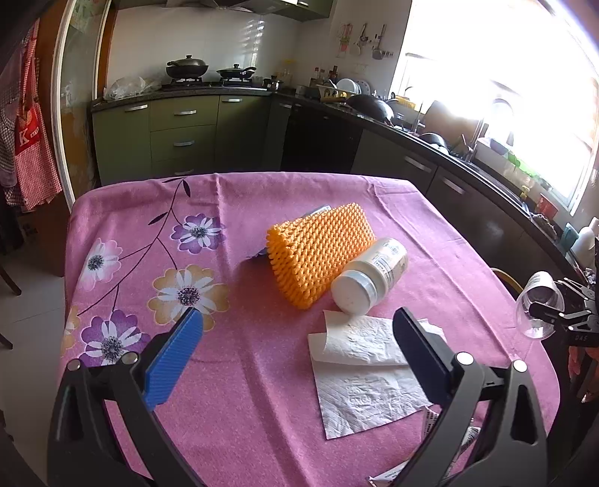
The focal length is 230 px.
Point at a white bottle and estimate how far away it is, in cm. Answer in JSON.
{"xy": [367, 278], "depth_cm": 17.5}
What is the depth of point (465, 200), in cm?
64.1
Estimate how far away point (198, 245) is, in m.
0.225
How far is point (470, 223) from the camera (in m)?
0.647
